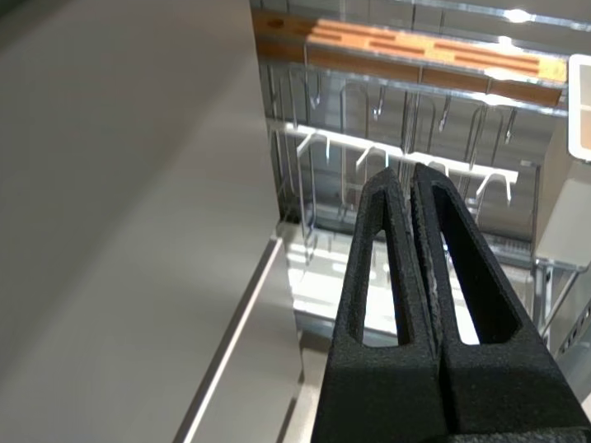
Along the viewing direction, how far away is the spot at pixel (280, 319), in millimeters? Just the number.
659
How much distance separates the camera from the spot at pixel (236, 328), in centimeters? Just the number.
50.1
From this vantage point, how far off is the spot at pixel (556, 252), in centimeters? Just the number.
53.2
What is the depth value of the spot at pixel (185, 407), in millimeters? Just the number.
432
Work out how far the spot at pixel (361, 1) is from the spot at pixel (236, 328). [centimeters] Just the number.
43.5
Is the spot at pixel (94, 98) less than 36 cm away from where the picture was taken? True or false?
True
